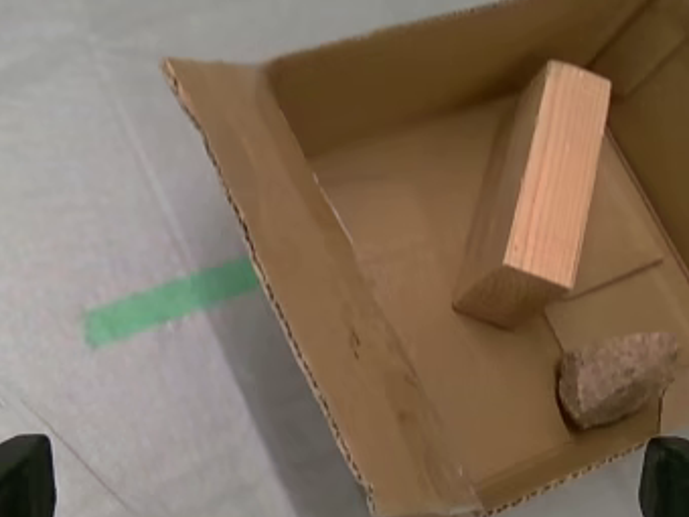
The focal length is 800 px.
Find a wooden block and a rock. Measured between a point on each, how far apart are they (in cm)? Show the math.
Wooden block: pixel (536, 191), depth ≈ 38.4 cm
Rock: pixel (608, 378), depth ≈ 40.6 cm
Gap in the image plane ≈ 10.2 cm
Depth gap = 40.6 − 38.4 = 2.2 cm
Straight-line distance = √(gap in the image plane² + depth gap²) = √(10.2² + 2.2²) = 10.4 cm
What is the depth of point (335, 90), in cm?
37.9
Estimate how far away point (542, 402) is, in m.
0.42
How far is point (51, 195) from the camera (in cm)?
41.5
